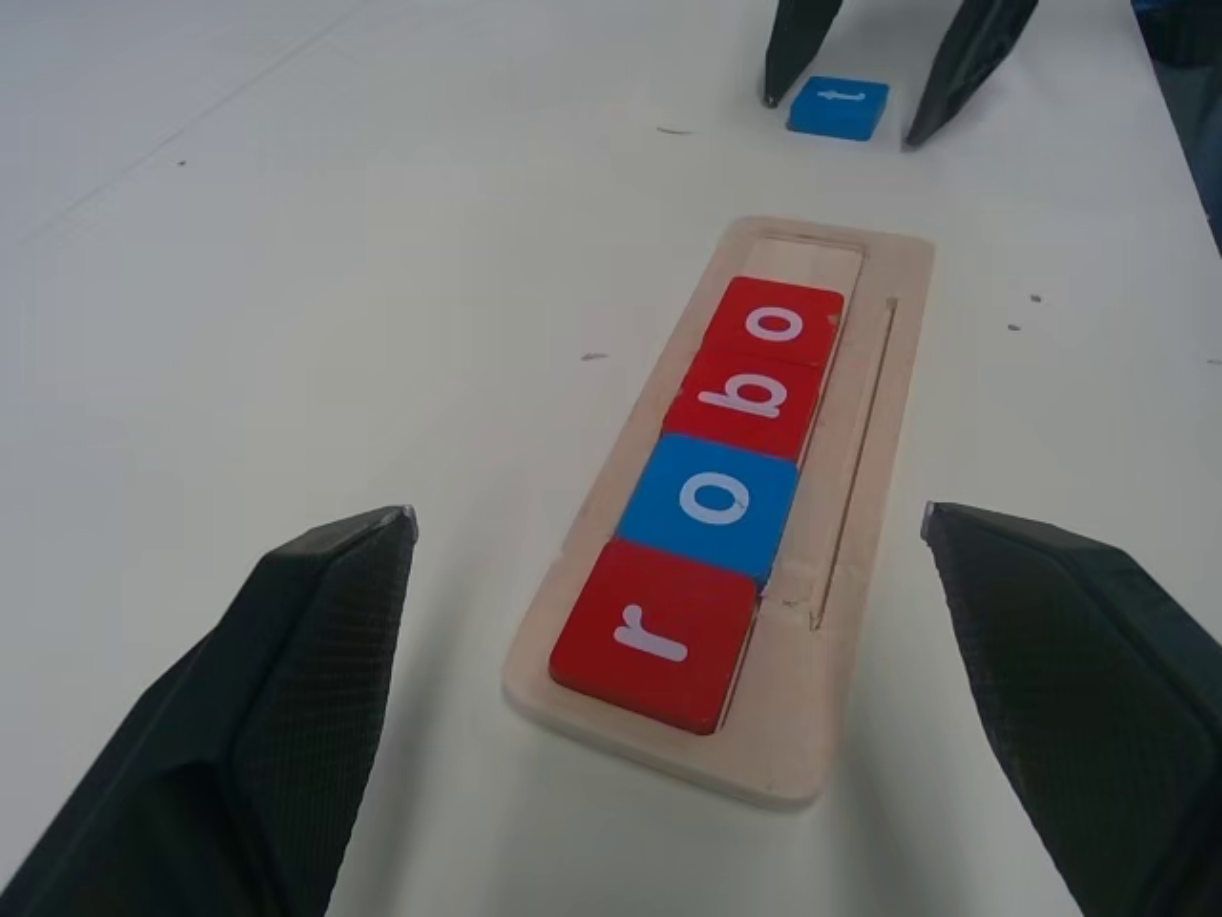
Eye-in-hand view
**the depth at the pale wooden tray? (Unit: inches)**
4.6 inches

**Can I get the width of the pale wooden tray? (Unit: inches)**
2.2 inches

